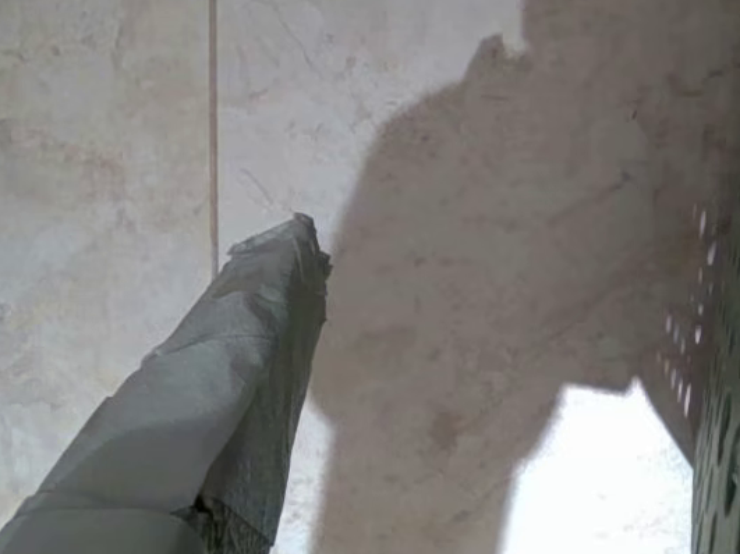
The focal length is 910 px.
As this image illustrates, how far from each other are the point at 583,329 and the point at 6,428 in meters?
0.30

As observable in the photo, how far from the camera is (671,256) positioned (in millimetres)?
409

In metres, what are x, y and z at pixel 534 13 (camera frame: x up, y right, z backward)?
(0.123, 0.077, -0.419)

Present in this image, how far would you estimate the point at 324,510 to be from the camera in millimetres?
465

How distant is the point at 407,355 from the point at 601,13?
7.35 inches

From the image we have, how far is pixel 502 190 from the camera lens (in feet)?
1.41

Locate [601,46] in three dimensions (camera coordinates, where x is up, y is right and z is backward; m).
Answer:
(0.107, 0.107, -0.411)

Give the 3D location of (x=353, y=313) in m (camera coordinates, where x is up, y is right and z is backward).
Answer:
(-0.018, -0.007, -0.453)

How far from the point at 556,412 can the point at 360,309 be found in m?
0.11

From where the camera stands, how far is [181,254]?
47.4 centimetres

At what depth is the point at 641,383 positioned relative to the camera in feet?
1.37

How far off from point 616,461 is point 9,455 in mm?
316

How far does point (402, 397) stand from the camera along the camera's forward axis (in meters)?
0.45

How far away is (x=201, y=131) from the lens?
0.47 meters

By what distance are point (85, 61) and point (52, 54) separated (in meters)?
0.02

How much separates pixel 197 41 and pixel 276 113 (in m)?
0.05

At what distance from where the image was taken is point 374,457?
1.497 ft

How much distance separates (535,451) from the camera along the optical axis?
0.43 metres
